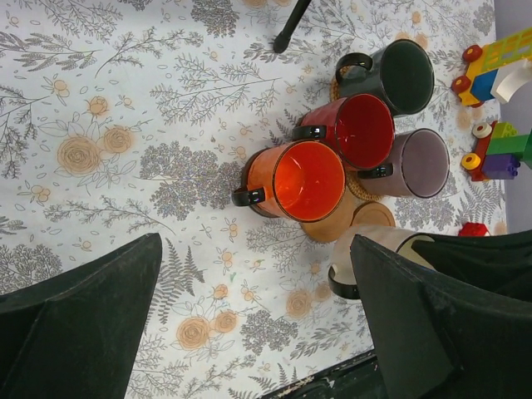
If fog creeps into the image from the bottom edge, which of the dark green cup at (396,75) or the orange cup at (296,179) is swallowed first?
The orange cup
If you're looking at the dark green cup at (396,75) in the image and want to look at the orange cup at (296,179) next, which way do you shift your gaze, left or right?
Left
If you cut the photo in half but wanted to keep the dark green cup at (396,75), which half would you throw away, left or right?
Left
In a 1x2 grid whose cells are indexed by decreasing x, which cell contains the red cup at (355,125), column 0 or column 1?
Column 0
